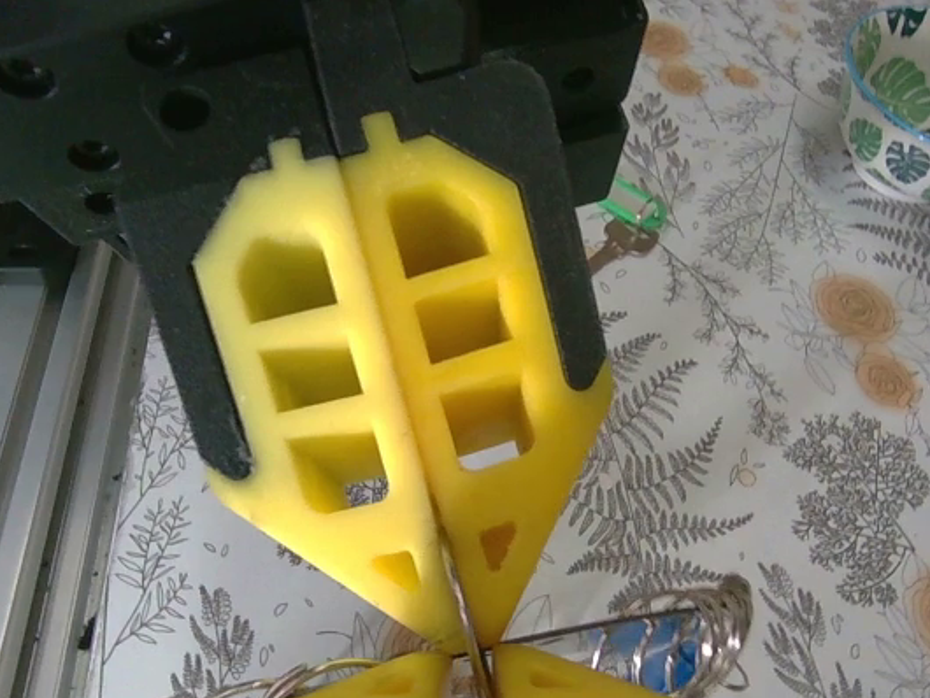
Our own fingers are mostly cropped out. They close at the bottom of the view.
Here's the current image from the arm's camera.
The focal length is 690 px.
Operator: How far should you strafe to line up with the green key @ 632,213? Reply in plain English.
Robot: The lateral move that lines the hand up with the green key @ 632,213 is 8.6cm right.
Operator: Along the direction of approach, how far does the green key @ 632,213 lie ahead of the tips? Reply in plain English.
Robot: The axial distance from the jaws to the green key @ 632,213 is 28.1cm.
